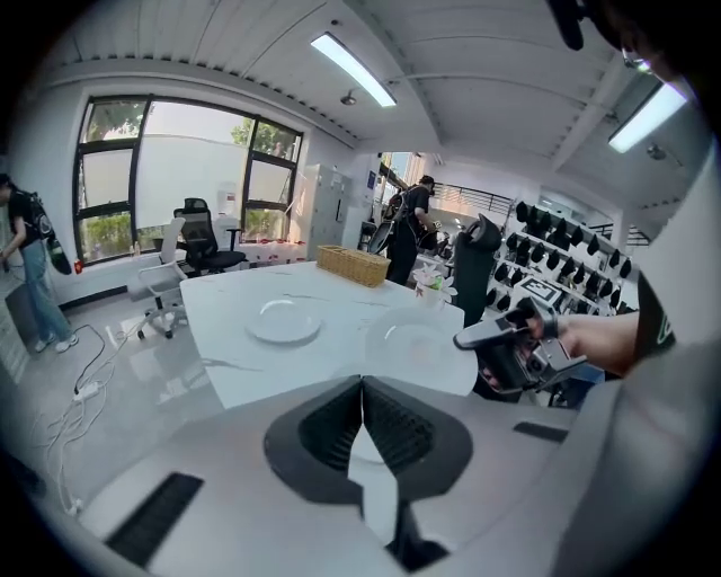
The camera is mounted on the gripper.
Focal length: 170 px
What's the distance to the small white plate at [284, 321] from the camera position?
13.4 inches
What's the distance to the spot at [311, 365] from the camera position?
10.0 inches
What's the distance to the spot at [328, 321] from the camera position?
15.0 inches
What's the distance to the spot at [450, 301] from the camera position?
16.6 inches
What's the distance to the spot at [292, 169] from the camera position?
109.9 inches
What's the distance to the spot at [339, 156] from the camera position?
122.8 inches
